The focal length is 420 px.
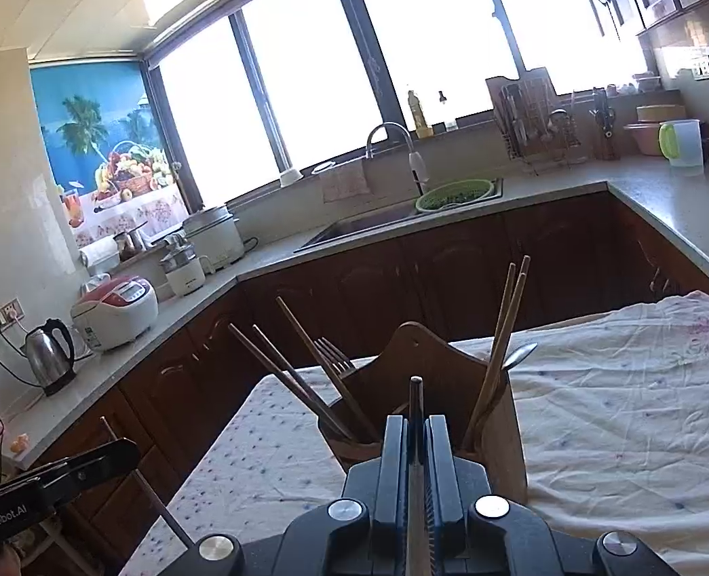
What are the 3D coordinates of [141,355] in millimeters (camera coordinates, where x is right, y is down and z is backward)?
(-680, 199, -1191)

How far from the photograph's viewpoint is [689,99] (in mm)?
1165

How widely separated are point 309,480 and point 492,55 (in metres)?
1.909

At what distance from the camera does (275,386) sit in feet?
2.376

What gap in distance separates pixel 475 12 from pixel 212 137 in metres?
1.599

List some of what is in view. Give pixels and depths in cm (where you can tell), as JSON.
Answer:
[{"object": "wooden utensil holder", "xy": [456, 390], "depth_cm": 31.1}, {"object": "thin metal utensil", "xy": [416, 532]}, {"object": "spoon", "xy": [521, 354]}, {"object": "kettle", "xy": [49, 356]}, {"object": "white flowered cloth", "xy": [674, 465], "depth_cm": 26.8}, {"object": "fork", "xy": [334, 359], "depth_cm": 37.1}]

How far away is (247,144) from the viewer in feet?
7.366

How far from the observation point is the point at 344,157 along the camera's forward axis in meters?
2.074

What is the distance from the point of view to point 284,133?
2176mm

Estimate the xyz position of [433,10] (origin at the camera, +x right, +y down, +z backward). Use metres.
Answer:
(0.329, -1.346, -1.669)

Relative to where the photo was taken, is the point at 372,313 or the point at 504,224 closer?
the point at 504,224

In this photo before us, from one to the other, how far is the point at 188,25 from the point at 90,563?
261.5cm

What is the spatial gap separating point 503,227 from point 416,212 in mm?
377

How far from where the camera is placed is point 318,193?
2027mm

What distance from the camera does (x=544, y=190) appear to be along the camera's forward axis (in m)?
1.197

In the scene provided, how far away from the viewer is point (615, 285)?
1.183 m

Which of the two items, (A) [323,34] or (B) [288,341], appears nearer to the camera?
(B) [288,341]

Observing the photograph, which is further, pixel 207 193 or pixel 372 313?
pixel 207 193
